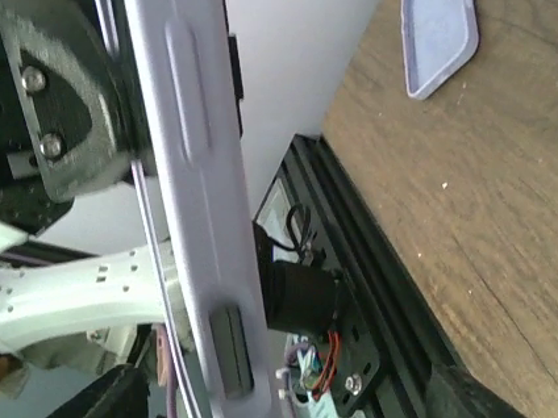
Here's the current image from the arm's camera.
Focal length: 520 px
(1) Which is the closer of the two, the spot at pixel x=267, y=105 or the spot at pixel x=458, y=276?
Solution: The spot at pixel x=458, y=276
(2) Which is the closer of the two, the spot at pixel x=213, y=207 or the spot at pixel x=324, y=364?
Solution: The spot at pixel x=213, y=207
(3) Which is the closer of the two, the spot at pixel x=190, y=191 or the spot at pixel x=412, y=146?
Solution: The spot at pixel x=190, y=191
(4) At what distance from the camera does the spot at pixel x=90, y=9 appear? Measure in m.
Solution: Around 0.157 metres
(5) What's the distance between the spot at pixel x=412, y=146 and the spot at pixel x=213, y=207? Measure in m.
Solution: Around 0.368 metres
